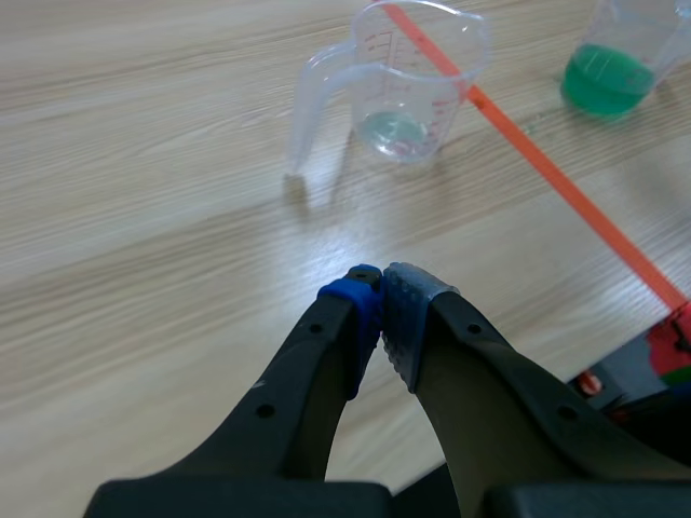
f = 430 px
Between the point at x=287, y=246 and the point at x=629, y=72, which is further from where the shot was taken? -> the point at x=629, y=72
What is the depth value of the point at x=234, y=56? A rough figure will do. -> 39 cm
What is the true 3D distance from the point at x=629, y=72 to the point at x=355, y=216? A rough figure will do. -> 28 cm
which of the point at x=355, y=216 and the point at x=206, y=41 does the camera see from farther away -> the point at x=206, y=41
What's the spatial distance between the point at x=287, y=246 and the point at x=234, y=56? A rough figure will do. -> 22 cm
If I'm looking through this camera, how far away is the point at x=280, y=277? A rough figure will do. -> 27 cm
